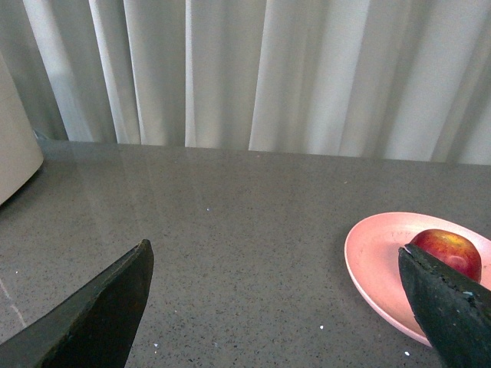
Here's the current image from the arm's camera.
Bucketing x into two bins where bin 0 is the right half, which does the apple fall in, column 0 or column 1?

Column 0.

Which way should the apple slide to get farther from the centre of the photo, left or right?

Right.

